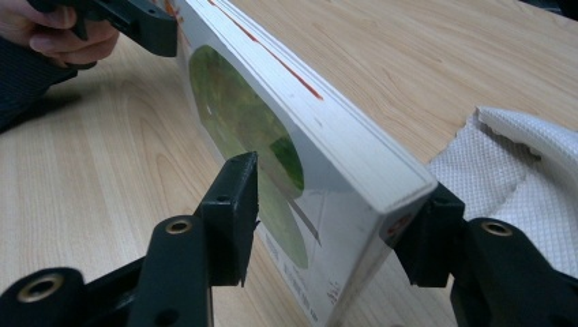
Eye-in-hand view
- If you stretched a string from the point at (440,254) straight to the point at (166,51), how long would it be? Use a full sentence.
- The distance from the point at (440,254) to the point at (166,51) is 18.4 cm.
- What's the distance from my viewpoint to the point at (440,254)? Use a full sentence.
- The point at (440,254) sits 7.5 cm from the camera.
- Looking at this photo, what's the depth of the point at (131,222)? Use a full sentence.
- The point at (131,222) lies at roughly 19.7 cm from the camera.
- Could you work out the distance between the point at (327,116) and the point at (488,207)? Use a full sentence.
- distance from the point at (327,116) to the point at (488,207) is roughly 16.7 cm
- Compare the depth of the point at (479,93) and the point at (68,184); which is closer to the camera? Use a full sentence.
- Comparing the point at (479,93) and the point at (68,184), the smaller distance from the camera belongs to the point at (68,184).
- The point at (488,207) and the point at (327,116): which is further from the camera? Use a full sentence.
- Comparing the point at (488,207) with the point at (327,116), the object at greater depth is the point at (488,207).
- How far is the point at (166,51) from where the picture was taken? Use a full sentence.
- The distance from the camera to the point at (166,51) is 18.4 cm.
